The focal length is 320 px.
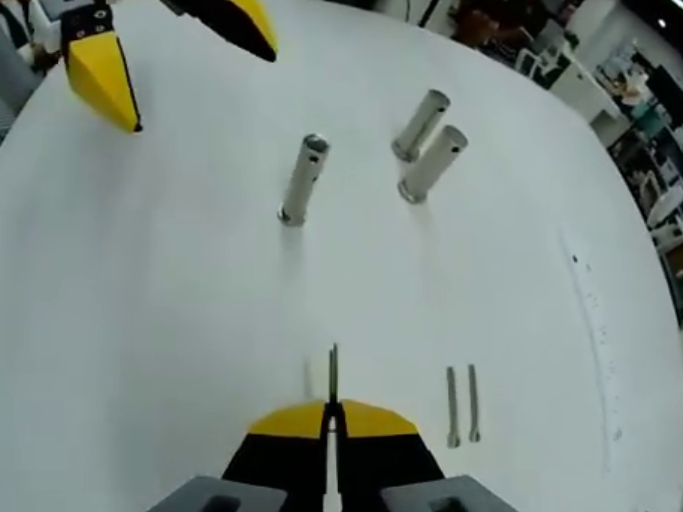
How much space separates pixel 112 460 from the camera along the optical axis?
102mm

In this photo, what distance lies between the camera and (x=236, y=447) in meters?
0.13

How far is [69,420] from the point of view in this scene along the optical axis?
101 millimetres

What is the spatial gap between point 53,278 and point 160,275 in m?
0.07

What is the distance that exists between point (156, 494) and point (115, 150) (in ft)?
0.73

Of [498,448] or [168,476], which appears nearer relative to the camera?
[168,476]

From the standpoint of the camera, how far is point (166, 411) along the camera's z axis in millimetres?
126

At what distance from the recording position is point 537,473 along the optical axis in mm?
171

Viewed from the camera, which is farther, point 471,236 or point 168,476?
point 471,236

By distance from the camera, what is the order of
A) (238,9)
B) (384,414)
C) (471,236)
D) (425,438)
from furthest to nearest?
(471,236)
(425,438)
(238,9)
(384,414)

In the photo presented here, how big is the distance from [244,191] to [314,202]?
47 millimetres

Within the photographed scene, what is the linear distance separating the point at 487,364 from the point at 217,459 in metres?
0.18

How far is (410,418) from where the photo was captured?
0.17 meters

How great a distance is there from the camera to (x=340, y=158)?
0.775 ft

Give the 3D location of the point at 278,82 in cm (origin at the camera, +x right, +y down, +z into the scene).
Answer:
(-5.6, -16.2, 26.0)

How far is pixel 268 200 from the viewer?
199mm

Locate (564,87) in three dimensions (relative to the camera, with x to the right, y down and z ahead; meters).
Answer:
(2.365, -1.752, 2.342)
